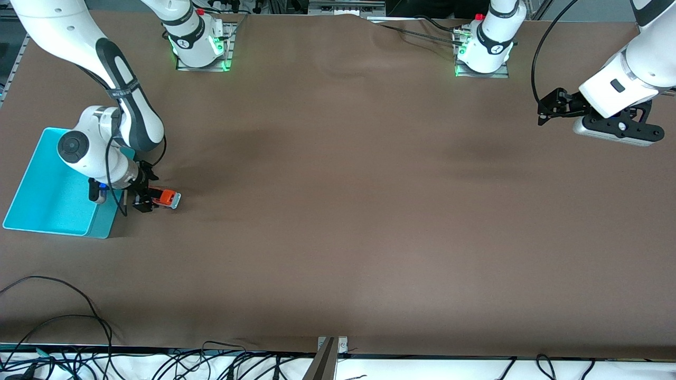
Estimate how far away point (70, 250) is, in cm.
104.5
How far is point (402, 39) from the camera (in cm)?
128.6
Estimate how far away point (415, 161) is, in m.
1.137
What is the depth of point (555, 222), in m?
1.072
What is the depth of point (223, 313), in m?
0.985
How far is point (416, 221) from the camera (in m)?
1.070
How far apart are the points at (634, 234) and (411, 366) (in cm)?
80.4
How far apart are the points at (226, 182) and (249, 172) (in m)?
0.078
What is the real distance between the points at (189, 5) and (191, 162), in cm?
49.1
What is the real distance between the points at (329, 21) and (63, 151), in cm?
97.2
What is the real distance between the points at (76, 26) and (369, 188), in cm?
80.9
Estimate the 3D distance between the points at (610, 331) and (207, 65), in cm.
154.4
